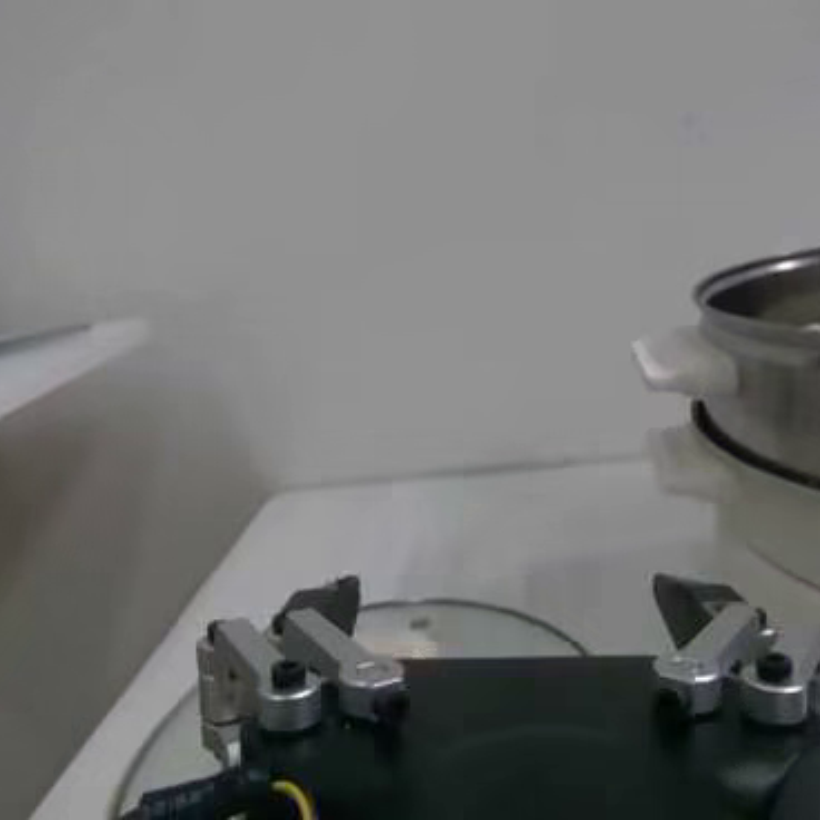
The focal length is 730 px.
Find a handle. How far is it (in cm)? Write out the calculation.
Pixel: (682, 362)
Opposite edges: (643, 371), (727, 356)
Apparent span = √((727 − 643)² + (371 − 356)²) = 85 px
Actual span ≈ 4.2 cm
Distance from the camera = focal length × actual span ÷ apparent span = 730 × 4.2 ÷ 85 = 36.1 cm
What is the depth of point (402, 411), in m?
0.751
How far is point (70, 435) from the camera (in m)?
0.778
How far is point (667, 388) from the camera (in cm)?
37.7
